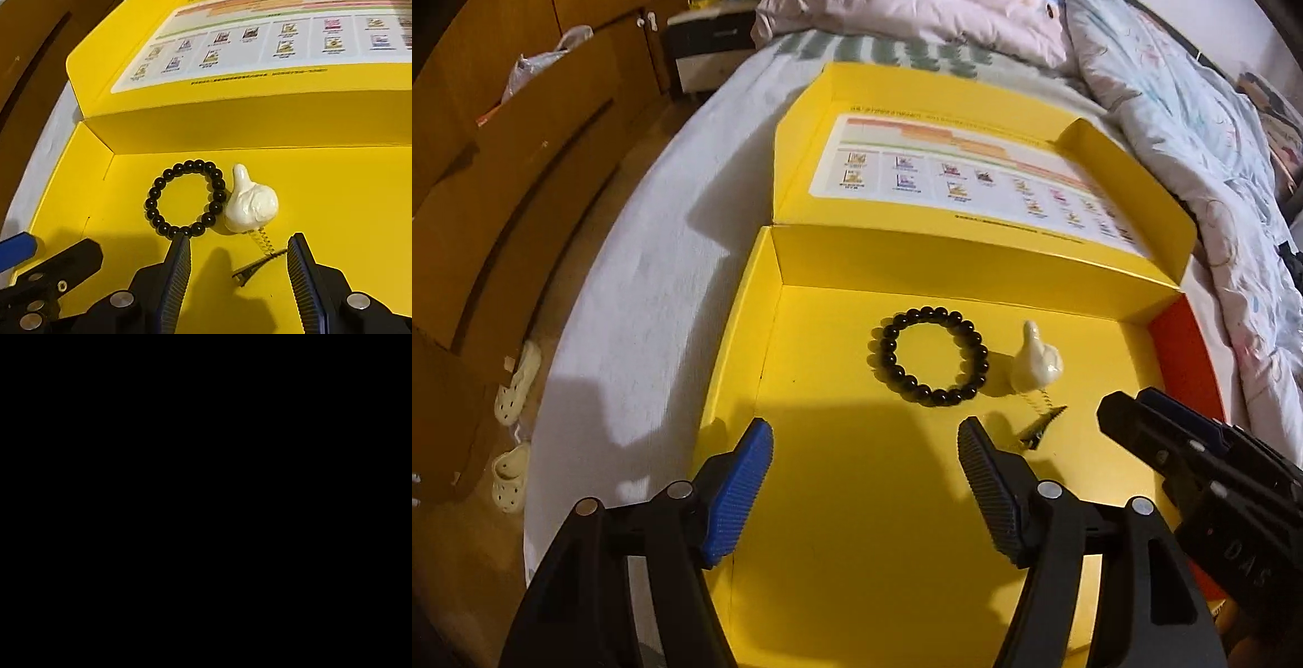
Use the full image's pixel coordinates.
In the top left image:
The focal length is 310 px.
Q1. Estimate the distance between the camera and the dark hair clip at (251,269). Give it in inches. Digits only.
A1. 7.3

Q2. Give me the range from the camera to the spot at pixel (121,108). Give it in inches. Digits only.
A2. 9.9

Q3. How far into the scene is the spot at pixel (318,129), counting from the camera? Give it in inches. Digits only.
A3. 7.9

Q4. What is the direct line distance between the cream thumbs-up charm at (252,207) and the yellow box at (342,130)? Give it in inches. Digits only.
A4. 3.3

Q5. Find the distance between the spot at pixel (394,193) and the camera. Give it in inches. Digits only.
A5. 6.8

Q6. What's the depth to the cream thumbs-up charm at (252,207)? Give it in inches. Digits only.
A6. 6.9

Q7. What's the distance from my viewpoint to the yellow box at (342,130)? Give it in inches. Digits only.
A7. 7.7

